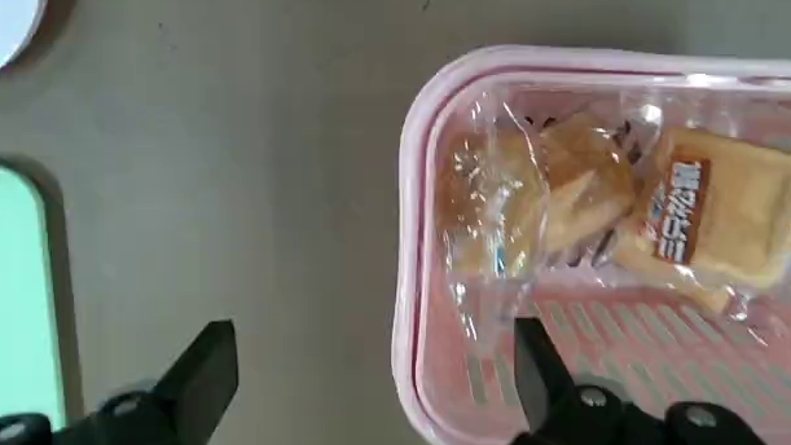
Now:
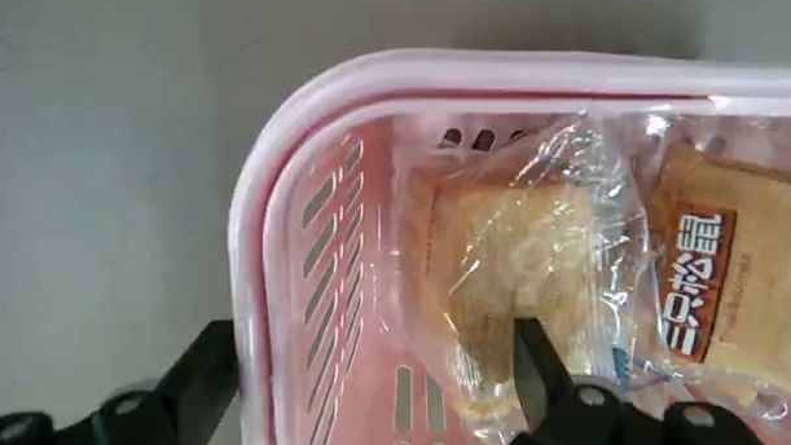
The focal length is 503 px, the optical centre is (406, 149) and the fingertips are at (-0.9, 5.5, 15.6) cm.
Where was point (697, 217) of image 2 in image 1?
[684, 164]
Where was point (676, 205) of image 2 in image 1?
[670, 157]
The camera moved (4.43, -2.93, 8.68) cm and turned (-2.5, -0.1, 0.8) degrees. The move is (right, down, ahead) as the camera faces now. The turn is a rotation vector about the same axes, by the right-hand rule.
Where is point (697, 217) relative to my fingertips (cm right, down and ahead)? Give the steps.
In image 1: (684, 164)
Lens distortion: small
Without the rotation = (684, 164) rotated by (2.5, 0.1, -0.8) degrees = (685, 138)
Parallax in y = 138 - 217 = -79 px
Pixels from centre = 138 - 149 = -11 px
Depth = (focal length * move down - pixels from centre * move ahead) / parallax = (503 * (-2.93) - (-11) * 8.68) / (-79) = (-1473.79 - (-95.48)) / (-79) = -1378.31 / (-79) = 17.4 cm
Right of the camera = (x - centre x) * depth / focal length = (697 - 406) * 17.4 / 503 = 10.1 cm
Down from the camera = (y - centre y) * depth / focal length = (217 - 149) * 17.4 / 503 = 2.4 cm
Offset = (right, down, depth) - fingertips = (10.1, 2.4, 17.4) - (-0.9, 5.5, 15.6) = (11.0, -3.1, 1.8) cm
Between the fingers? no
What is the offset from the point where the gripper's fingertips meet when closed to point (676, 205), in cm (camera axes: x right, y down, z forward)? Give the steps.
In image 1: (670, 157)
Lens distortion: small
Without the rotation = (670, 157) rotated by (2.5, 0.1, -0.8) degrees = (671, 131)
Parallax in y = 131 - 205 = -74 px
Pixels from centre = 131 - 149 = -18 px
Depth = (focal length * move down - pixels from centre * move ahead) / parallax = (503 * (-2.93) - (-18) * 8.68) / (-74) = (-1473.79 - (-156.24)) / (-74) = -1317.55 / (-74) = 17.8 cm
Right of the camera = (x - centre x) * depth / focal length = (676 - 406) * 17.8 / 503 = 9.6 cm
Down from the camera = (y - centre y) * depth / focal length = (205 - 149) * 17.8 / 503 = 2.0 cm
Offset = (right, down, depth) - fingertips = (9.6, 2.0, 17.8) - (-0.9, 5.5, 15.6) = (10.5, -3.5, 2.2) cm
Between the fingers? no
